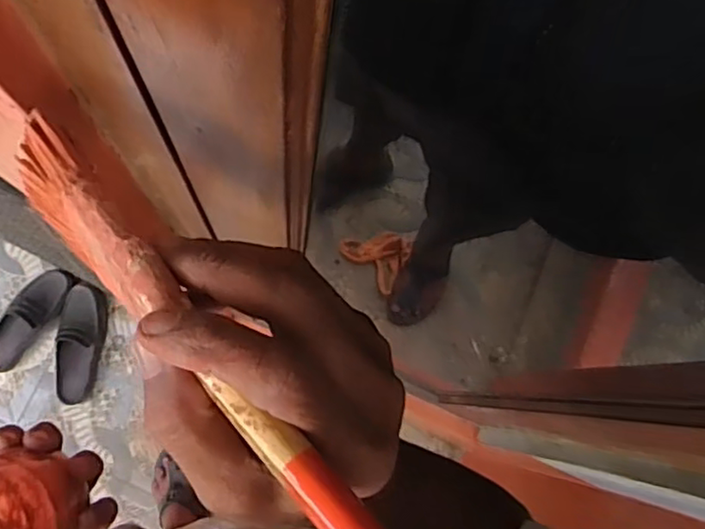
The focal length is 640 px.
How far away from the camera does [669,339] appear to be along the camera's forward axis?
1.549m

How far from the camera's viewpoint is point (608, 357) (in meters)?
1.306

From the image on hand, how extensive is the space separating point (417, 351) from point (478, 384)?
0.550ft

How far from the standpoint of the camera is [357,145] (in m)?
1.422

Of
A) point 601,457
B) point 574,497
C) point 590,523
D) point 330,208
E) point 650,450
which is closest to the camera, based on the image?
point 650,450

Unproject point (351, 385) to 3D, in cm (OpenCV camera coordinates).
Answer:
(0.0, 4.2, 22.2)

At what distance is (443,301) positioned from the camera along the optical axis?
5.183 feet

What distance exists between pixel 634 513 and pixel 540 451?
0.138 metres

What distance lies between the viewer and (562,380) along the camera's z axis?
4.709 feet

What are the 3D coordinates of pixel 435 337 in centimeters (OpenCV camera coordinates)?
(20.6, 18.1, 159.9)

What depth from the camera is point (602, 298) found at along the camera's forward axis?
4.360ft

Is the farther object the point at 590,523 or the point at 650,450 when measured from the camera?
the point at 590,523

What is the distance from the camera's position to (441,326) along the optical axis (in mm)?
1591

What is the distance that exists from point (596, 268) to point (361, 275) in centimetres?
52.2

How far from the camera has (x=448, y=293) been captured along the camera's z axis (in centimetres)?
157.1

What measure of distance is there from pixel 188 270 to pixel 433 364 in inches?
56.25

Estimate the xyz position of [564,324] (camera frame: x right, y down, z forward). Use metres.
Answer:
(0.464, 0.133, 1.434)

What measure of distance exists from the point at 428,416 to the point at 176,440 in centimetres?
131.3

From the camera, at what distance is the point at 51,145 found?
0.231 m

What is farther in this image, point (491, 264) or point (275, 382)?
point (491, 264)

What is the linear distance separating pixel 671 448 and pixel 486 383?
1.033 m

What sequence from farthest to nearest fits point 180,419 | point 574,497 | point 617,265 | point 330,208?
point 330,208 > point 617,265 > point 574,497 > point 180,419

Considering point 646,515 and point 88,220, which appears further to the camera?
point 646,515
